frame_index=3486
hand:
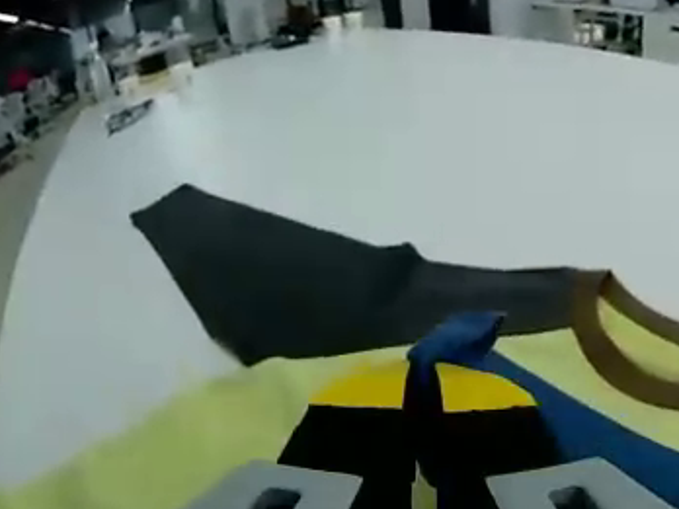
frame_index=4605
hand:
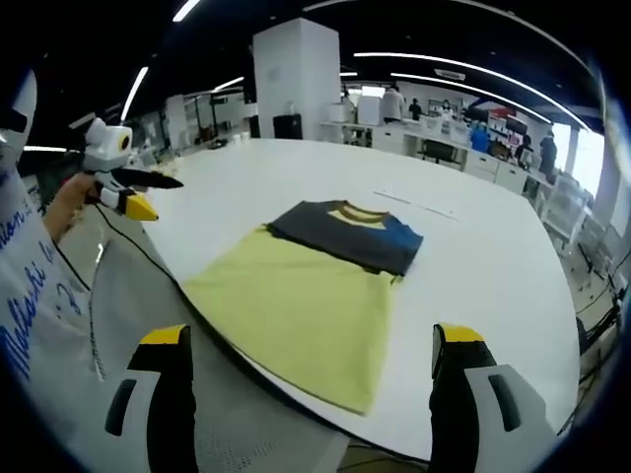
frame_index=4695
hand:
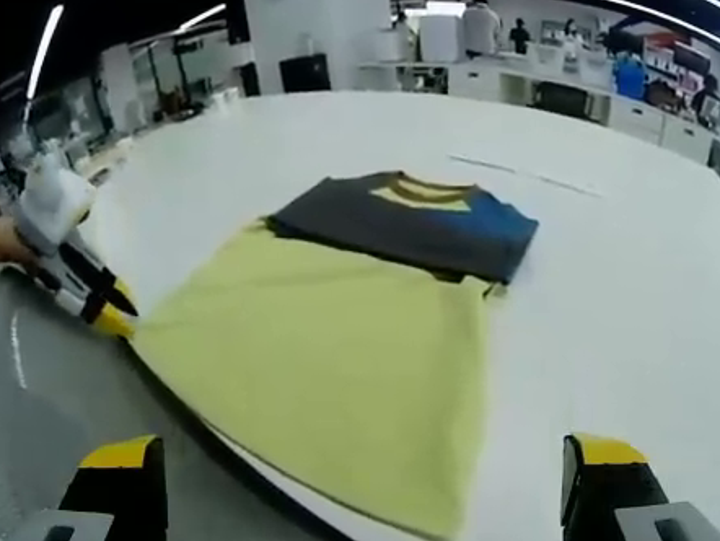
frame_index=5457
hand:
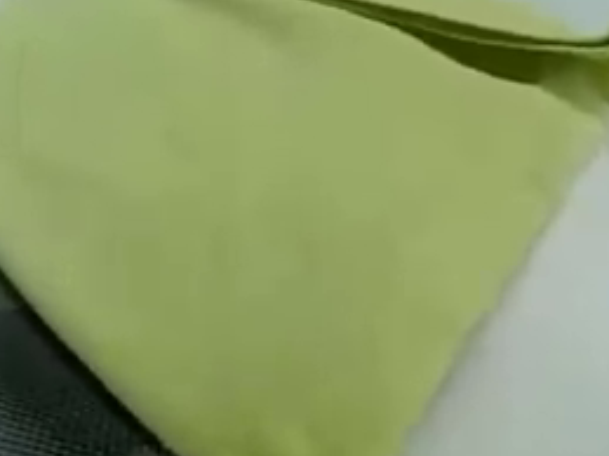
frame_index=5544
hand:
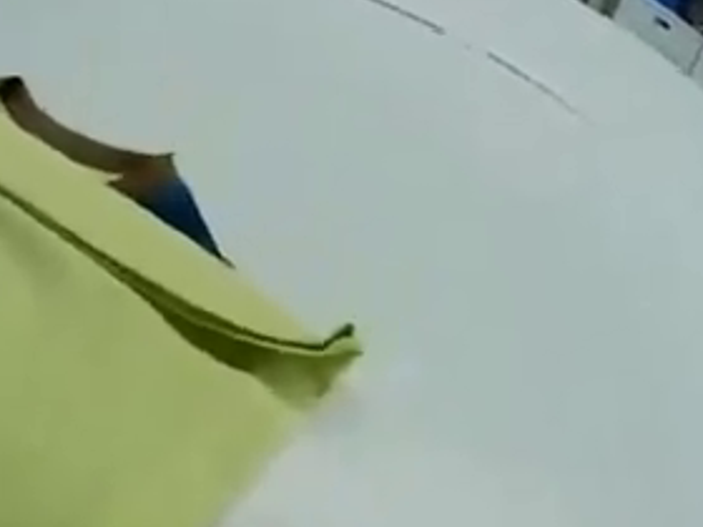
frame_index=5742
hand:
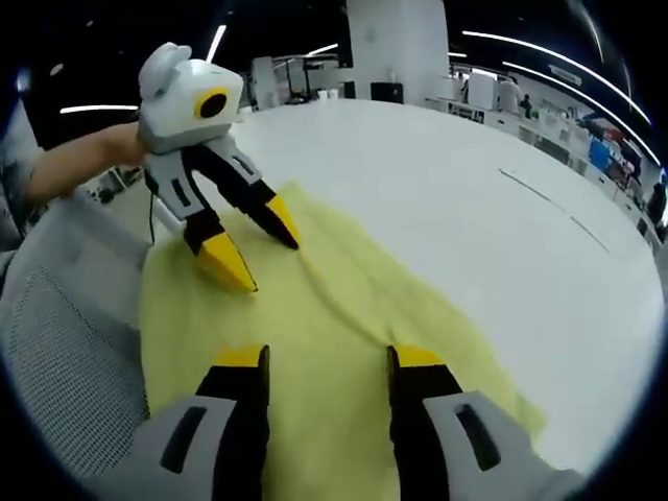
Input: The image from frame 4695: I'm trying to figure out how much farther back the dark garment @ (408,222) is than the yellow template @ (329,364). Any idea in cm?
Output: approx. 15.2cm
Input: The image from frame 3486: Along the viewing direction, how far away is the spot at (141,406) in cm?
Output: approx. 23.6cm
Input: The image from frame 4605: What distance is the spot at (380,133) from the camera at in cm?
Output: approx. 216.8cm
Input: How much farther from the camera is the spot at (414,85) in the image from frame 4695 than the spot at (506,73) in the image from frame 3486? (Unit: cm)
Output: 240.1cm
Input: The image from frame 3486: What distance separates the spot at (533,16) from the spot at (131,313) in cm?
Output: approx. 301.6cm
